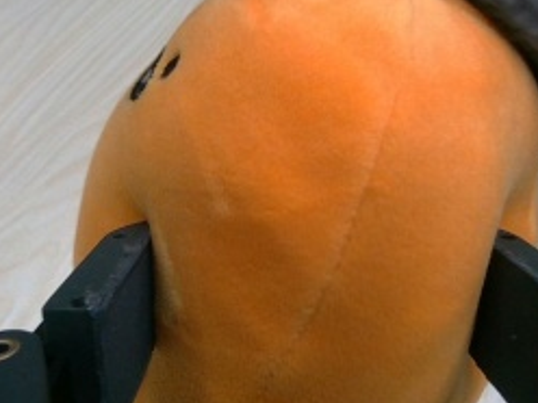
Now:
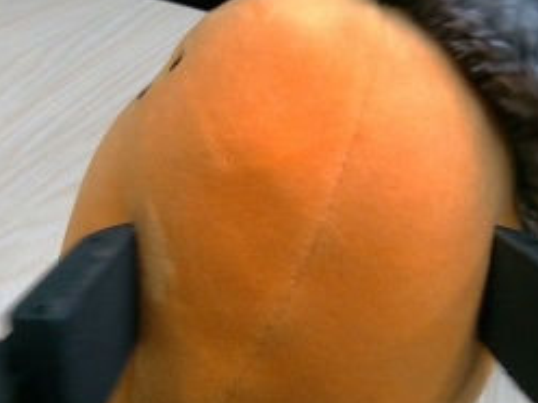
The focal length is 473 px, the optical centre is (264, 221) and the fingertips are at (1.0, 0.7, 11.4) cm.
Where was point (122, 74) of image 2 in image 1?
[107, 44]
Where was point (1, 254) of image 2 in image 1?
[12, 240]
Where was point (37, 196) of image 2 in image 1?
[39, 179]
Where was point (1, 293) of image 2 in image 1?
[18, 277]
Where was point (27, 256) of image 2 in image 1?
[37, 240]
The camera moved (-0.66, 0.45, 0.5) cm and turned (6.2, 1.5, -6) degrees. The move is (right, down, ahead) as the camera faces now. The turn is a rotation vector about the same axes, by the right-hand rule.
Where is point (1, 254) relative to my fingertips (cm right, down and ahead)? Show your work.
Same point in image 1: (12, 240)
Lens distortion: small, but the shift is too small to rely on once the turn is undone
Depth: about 19.5 cm
Right of the camera: about -11.0 cm
Down from the camera: about 1.4 cm
Offset = (right, down, depth) - fingertips = (-11.0, 1.4, 19.5) - (1.0, 0.7, 11.4) = (-12.0, 0.7, 8.1) cm
Between the fingers? no
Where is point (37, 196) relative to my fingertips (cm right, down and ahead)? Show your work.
Same point in image 1: (39, 179)
Lens distortion: small
Corrected for the turn = (39, 179) rotated by (-6.2, -1.5, 6) degrees = (28, 206)
Parallax in y = 206 - 196 = 10 px
Pixels from centre = 206 - 221 = -15 px
Depth = (focal length * move down - pixels from centre * move ahead) / parallax = (473 * 0.45 - (-15) * 0.5) / 10 = (212.85 - (-7.5)) / 10 = 220.35 / 10 = 22.0 cm
Right of the camera = (x - centre x) * depth / focal length = (37 - 264) * 22.0 / 473 = -10.6 cm
Down from the camera = (y - centre y) * depth / focal length = (196 - 221) * 22.0 / 473 = -1.2 cm
Offset = (right, down, depth) - fingertips = (-10.6, -1.2, 22.0) - (1.0, 0.7, 11.4) = (-11.6, -1.9, 10.6) cm
Between the fingers? no
